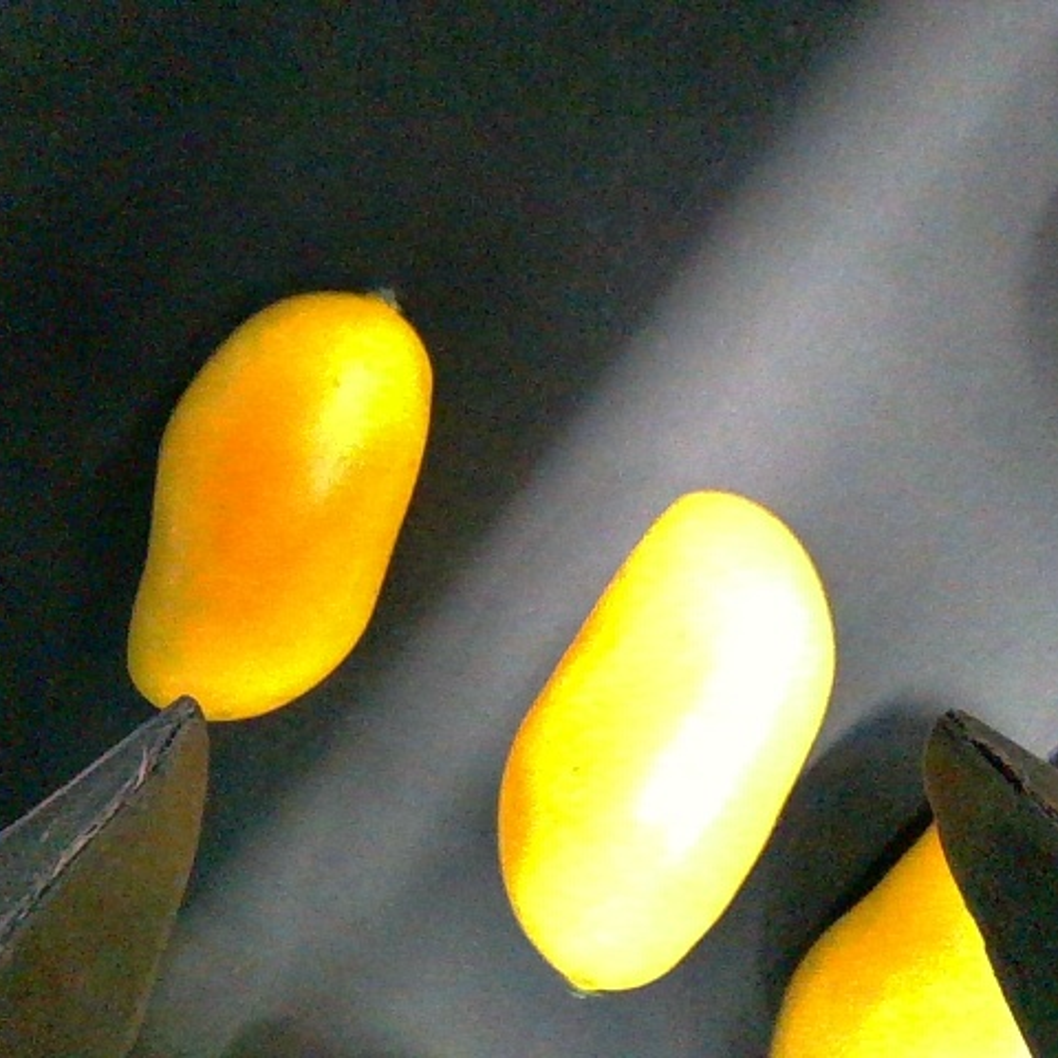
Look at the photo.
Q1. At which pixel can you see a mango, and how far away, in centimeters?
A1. 666,739, 18.6cm

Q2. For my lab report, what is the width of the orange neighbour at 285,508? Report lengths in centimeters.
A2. 6.2cm

